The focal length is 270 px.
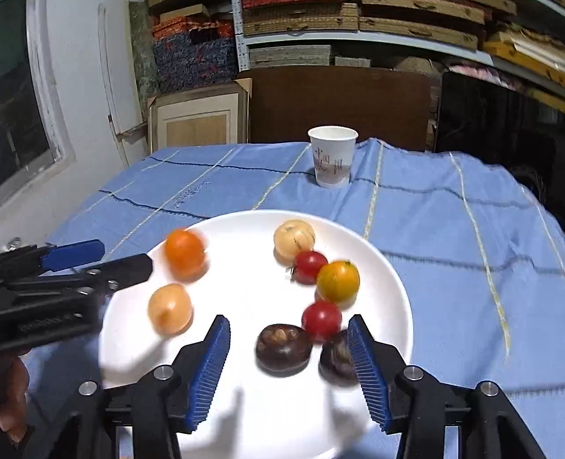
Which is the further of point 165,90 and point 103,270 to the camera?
point 165,90

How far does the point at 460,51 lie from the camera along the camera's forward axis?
79.7 centimetres

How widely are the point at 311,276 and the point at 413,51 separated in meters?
1.246

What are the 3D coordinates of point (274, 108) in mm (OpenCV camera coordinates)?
(-42, -578, 1202)

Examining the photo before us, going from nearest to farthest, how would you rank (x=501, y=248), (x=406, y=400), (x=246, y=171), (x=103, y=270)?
(x=406, y=400), (x=103, y=270), (x=501, y=248), (x=246, y=171)

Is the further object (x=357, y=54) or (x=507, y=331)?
(x=357, y=54)

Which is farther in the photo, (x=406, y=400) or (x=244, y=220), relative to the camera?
(x=244, y=220)

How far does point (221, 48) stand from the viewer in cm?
118.4

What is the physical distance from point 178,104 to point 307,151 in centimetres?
110.6

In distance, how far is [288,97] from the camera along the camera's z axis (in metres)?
1.159

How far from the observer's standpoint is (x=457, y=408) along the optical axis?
0.055 meters

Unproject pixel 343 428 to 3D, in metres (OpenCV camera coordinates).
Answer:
(0.036, 0.118, 0.127)

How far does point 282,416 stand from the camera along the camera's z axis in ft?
0.500

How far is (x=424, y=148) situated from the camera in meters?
1.075

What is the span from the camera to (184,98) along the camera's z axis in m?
1.276

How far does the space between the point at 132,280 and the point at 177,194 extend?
325mm

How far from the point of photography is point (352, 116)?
43.85 inches

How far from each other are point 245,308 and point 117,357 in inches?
4.80

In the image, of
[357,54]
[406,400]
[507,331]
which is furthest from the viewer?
[357,54]

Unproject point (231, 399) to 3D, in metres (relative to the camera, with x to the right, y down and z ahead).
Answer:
(-0.038, 0.121, 0.164)

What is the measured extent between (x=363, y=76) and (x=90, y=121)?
1.336 m

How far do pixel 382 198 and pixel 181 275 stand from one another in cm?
29.1

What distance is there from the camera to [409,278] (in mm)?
252
